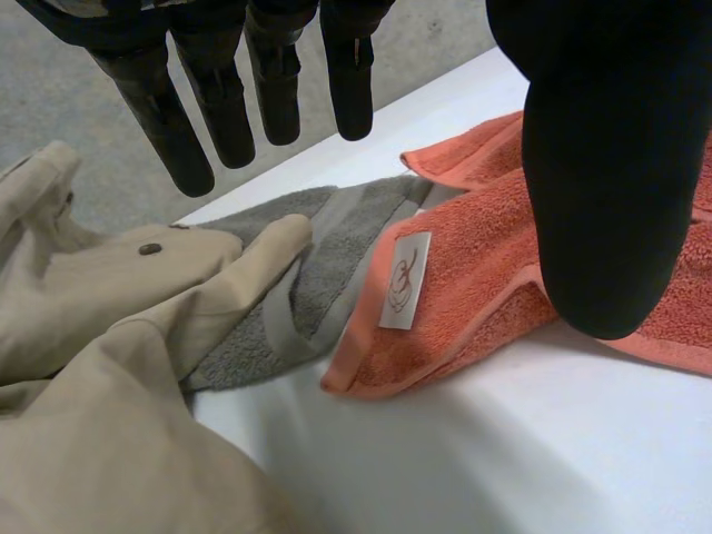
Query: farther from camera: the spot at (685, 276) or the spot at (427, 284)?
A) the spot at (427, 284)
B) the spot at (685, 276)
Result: A
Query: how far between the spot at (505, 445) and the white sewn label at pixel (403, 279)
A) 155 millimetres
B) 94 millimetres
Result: B
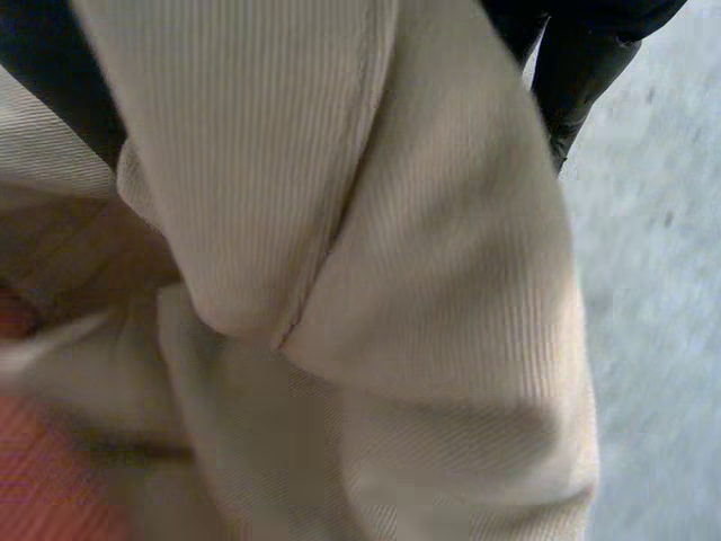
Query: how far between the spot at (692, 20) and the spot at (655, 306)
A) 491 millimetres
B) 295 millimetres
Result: B
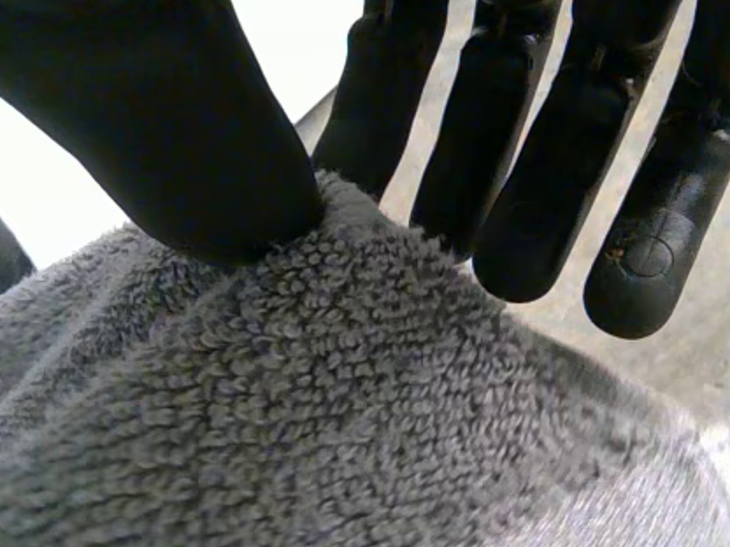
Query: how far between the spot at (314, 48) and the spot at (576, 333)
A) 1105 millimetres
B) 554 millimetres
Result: B
